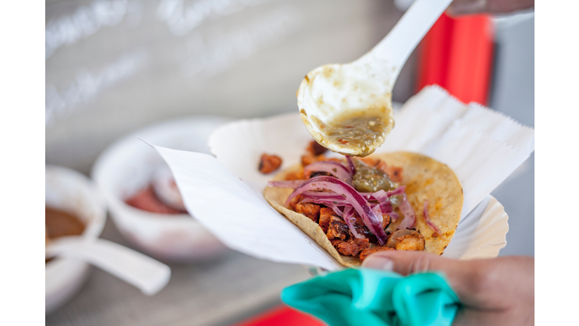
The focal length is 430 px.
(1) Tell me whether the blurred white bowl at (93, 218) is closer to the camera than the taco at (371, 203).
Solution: no
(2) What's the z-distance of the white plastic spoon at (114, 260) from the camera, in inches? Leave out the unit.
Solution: 14.1
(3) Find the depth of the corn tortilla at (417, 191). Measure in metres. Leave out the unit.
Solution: 0.319
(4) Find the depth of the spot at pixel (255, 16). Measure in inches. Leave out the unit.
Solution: 22.5
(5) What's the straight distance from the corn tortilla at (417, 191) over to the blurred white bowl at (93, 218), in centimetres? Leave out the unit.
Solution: 28.7
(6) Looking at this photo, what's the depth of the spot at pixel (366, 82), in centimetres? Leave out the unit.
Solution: 32.0
